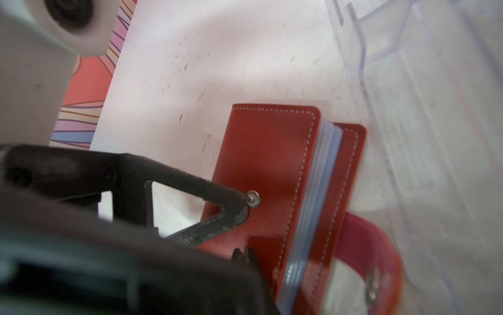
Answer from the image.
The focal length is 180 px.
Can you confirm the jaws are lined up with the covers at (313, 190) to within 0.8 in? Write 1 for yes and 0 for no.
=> 0
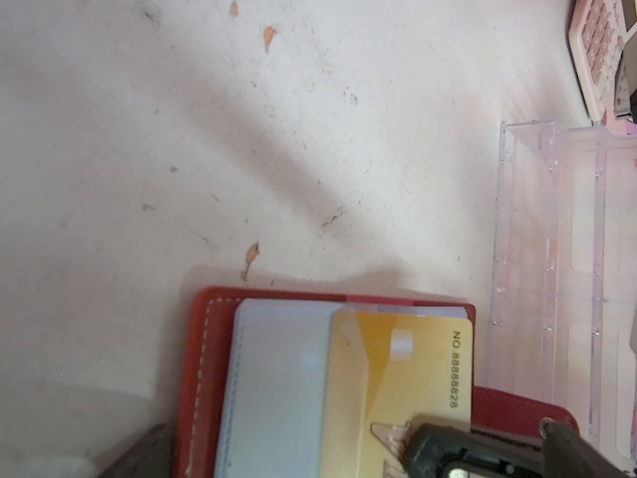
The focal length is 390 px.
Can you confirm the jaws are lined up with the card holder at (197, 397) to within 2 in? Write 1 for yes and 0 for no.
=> 1
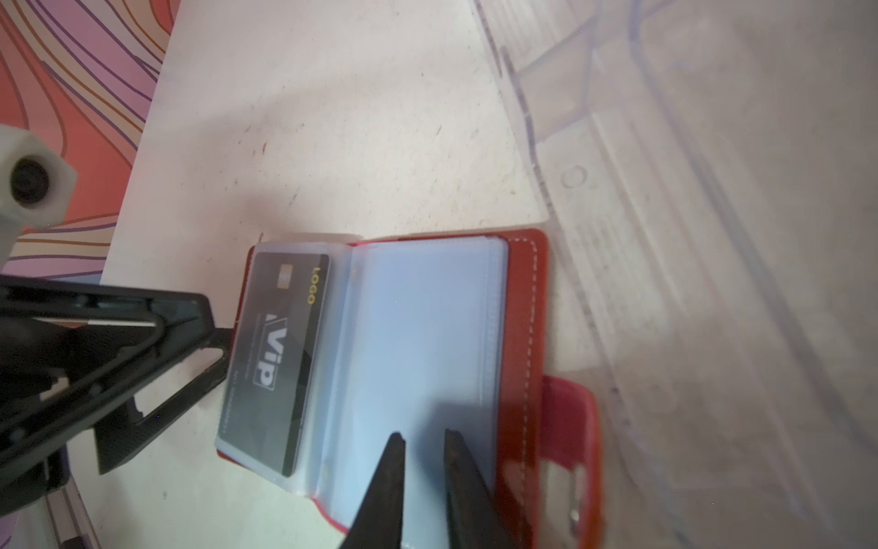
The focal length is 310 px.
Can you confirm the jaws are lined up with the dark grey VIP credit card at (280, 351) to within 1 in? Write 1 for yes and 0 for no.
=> 0
